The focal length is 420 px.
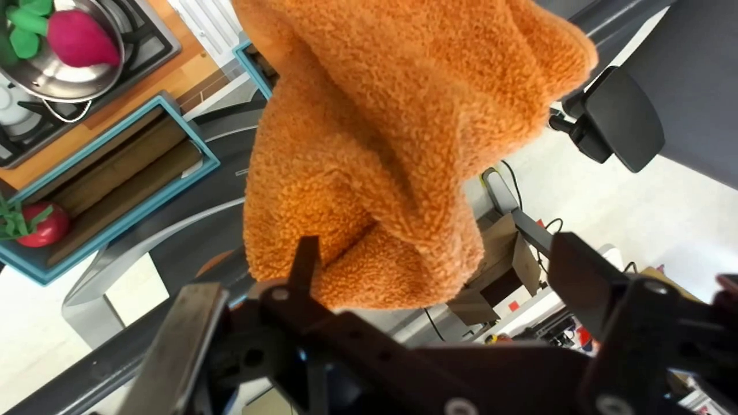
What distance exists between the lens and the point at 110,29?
0.479m

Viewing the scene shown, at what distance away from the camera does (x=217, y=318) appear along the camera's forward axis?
0.100 metres

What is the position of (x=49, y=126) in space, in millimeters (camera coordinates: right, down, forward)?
(-400, -103, 529)

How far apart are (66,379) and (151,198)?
32.2cm

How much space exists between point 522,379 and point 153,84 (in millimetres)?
605

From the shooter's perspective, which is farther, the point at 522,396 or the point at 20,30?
the point at 20,30

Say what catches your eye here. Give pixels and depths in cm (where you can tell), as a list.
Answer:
- rail (104, 358): 19.4 cm
- towel (369, 144)

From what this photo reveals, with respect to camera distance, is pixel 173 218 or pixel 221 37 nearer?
pixel 173 218

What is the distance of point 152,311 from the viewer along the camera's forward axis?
200 millimetres

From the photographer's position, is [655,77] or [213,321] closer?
[213,321]

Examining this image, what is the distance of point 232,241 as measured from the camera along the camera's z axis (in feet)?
2.775

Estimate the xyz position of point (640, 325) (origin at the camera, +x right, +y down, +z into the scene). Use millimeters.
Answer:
(57, 25, 90)

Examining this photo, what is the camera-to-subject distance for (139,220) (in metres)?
0.486

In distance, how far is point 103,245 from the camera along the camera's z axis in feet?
1.593

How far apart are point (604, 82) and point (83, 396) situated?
0.741 meters

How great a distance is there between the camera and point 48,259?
484mm

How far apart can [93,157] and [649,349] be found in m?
0.514

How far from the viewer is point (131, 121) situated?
0.439 metres
